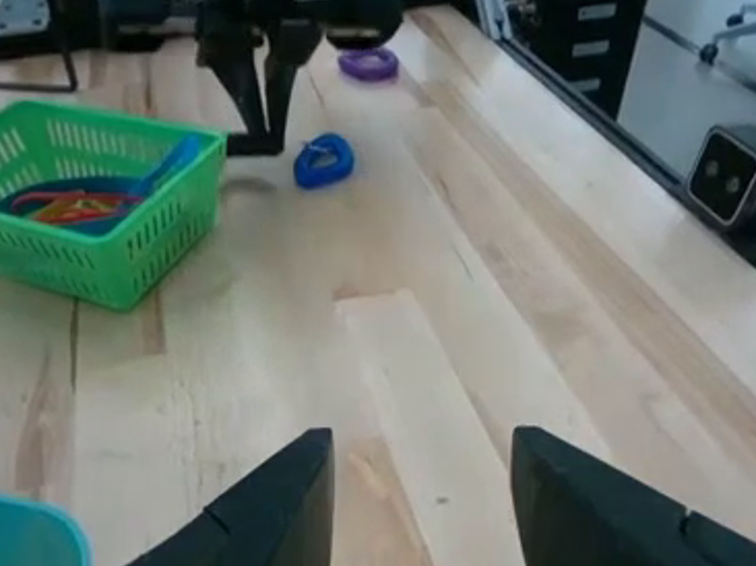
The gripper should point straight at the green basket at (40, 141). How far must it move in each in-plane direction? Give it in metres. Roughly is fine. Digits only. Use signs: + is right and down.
[-0.22, -0.03]

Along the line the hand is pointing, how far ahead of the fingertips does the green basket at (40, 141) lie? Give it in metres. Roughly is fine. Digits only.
0.34

